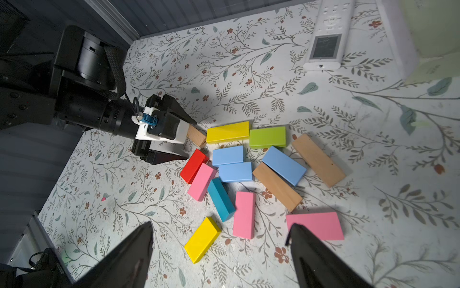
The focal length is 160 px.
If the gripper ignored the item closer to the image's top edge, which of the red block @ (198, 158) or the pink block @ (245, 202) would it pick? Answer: the pink block
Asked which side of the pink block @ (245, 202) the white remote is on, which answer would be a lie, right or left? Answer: left
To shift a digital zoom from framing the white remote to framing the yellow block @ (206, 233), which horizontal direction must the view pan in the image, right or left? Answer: left
